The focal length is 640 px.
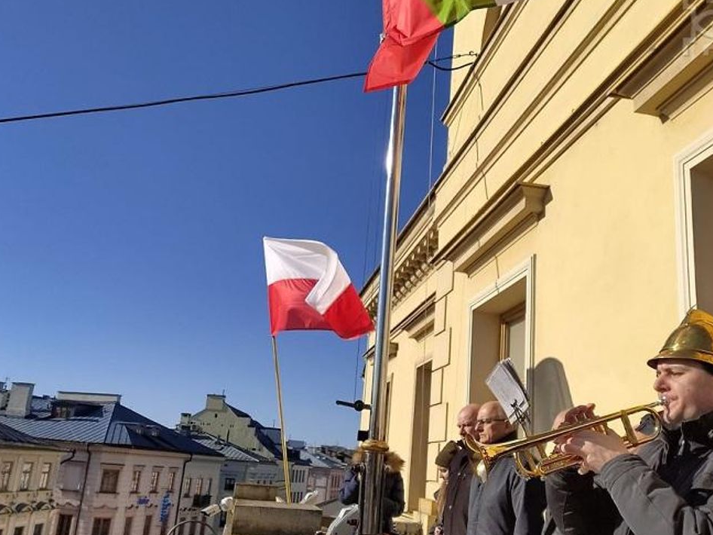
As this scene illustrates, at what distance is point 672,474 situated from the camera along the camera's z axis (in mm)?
2115

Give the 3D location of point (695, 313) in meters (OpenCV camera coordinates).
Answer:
(1.25, 0.17, 2.34)

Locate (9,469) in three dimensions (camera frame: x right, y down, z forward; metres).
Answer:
(-17.65, 10.30, 32.37)

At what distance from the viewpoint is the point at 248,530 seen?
533 cm

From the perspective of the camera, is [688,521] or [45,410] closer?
[688,521]

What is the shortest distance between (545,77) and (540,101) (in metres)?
0.19

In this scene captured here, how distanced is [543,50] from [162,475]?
4351 centimetres

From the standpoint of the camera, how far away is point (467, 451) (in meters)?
4.13

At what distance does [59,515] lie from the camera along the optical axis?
38.0m

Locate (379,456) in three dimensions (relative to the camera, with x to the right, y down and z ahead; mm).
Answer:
(120, 979, 3286)

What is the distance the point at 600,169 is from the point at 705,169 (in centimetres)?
102

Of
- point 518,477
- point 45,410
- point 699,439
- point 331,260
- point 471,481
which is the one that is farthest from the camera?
point 45,410

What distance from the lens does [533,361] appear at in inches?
200

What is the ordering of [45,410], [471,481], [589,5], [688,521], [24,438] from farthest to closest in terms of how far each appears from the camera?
[45,410]
[24,438]
[589,5]
[471,481]
[688,521]

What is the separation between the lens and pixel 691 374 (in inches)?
84.3

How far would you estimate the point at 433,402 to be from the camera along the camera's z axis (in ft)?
24.9

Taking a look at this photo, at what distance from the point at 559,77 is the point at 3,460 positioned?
34907 millimetres

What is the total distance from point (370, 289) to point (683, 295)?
36.3 feet

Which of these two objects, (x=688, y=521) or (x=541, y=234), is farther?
(x=541, y=234)

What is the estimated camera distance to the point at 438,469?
21.9 ft

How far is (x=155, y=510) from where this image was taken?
42.6 m

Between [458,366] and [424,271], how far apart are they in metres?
3.37

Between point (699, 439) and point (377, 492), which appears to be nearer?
point (699, 439)
